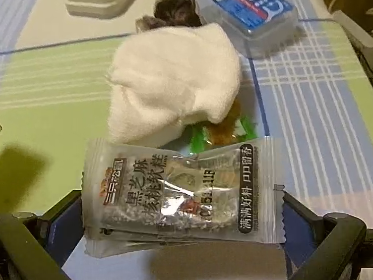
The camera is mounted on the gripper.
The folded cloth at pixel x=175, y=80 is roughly 8.4 cm across.
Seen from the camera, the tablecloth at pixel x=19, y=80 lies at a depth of 32.0 cm.
